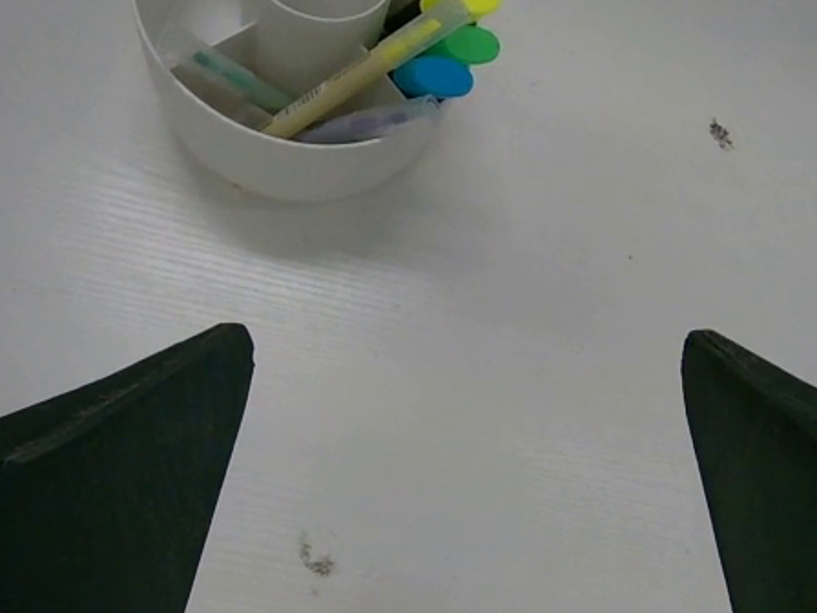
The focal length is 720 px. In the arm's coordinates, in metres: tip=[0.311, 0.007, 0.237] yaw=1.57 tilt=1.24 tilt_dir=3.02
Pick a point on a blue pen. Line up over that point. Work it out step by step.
Blue pen: pixel (380, 121)
Going straight down, the gripper lands at: (332, 435)
Error right in the picture ≈ -0.002 m
Error up in the picture ≈ 0.116 m
Picture right, in the arm's axes = (cos(yaw), sin(yaw)) = (cos(1.57), sin(1.57)) = (0.001, 1.000)
Picture up, in the arm's axes = (-sin(yaw), cos(yaw)) = (-1.000, 0.001)
Move = error right × picture right + error up × picture up = -0.002 × (0.001, 1.000) + 0.116 × (-1.000, 0.001) = (-0.116, -0.002) m
Target = tip + move = (0.311, 0.007) + (-0.116, -0.002) = (0.195, 0.005) m
Distance to move = √((-0.116)² + (-0.002)²) = 0.116 m
Lined up before the move (within 0.02 m)? 0.116 ≥ 0.02, so no
